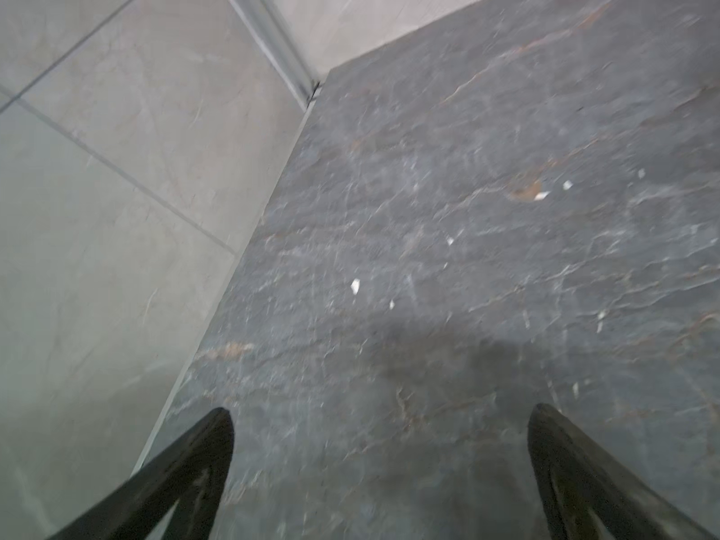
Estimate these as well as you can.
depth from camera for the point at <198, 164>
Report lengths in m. The camera sees the point at <198, 164> at a depth of 0.360 m.
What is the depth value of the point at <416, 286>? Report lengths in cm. Seen from the camera, the point at <416, 286> lies at a depth of 18.7 cm.
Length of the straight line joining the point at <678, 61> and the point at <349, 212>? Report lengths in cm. Measured point to point, the point at <678, 61> and the point at <349, 212> are 23.0 cm apart.
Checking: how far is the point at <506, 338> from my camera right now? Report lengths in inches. The distance from the camera to the point at <506, 338> is 5.8 in.
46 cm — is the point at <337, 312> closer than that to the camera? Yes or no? yes
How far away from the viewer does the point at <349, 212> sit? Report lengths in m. Relative to the camera, the point at <349, 212> sits at a depth of 0.255 m.
